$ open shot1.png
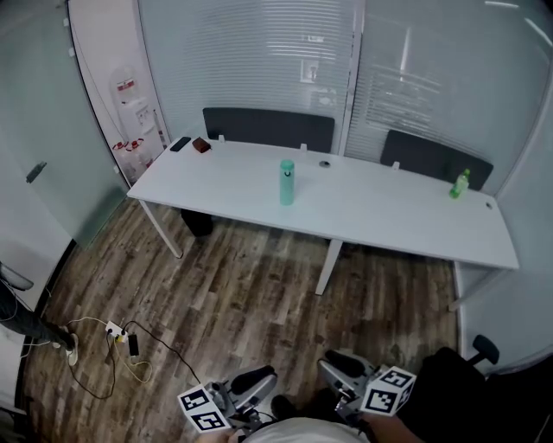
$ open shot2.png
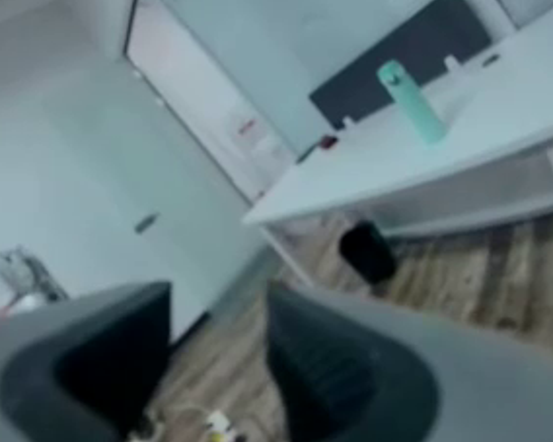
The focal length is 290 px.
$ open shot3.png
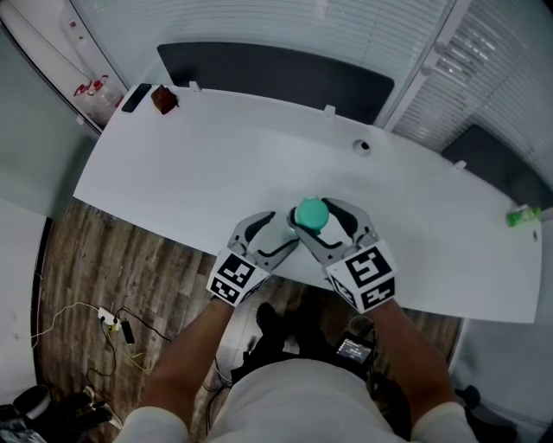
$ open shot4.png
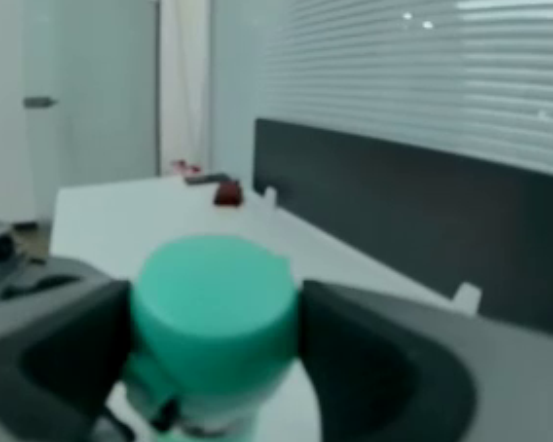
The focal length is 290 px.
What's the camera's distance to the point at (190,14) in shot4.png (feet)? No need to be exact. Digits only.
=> 5
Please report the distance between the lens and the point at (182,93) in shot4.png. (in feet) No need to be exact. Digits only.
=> 6
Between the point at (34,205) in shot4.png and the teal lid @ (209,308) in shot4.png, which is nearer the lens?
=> teal lid @ (209,308) in shot4.png
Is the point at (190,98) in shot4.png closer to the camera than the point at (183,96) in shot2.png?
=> yes
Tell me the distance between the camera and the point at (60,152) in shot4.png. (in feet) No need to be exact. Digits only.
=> 5
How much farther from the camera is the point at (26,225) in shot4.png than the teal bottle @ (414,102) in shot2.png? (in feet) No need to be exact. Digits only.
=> 3
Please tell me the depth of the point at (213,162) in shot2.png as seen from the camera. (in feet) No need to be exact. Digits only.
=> 8
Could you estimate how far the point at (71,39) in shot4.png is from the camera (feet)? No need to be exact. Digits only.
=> 4
